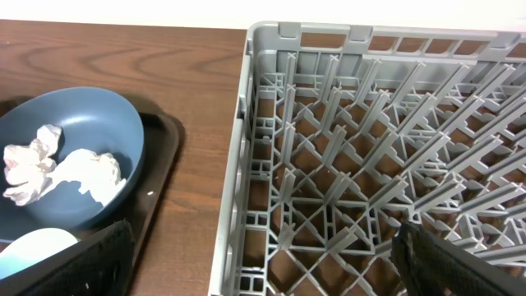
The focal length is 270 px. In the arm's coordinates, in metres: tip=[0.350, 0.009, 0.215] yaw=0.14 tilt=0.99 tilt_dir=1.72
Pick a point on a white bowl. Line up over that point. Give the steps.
White bowl: at (44, 242)
Spot straight below the gripper: (264, 289)
Offset right in the picture ≈ -0.192 m
Offset up in the picture ≈ 0.030 m
Picture right, in the arm's axes = (cos(yaw), sin(yaw)) = (cos(0.14), sin(0.14)) = (0.990, 0.140)
Picture up, in the arm's axes = (-sin(yaw), cos(yaw)) = (-0.140, 0.990)
Move = offset right · picture right + offset up · picture up = -0.192 · (0.990, 0.140) + 0.030 · (-0.140, 0.990) = (-0.194, 0.003) m
New position = tip + move = (0.350, 0.009) + (-0.194, 0.003) = (0.156, 0.012) m
Distance to move = √((-0.194)² + 0.003²) = 0.194 m
Lined up before the move (within 0.02 m)? 0.194 ≥ 0.02, so no
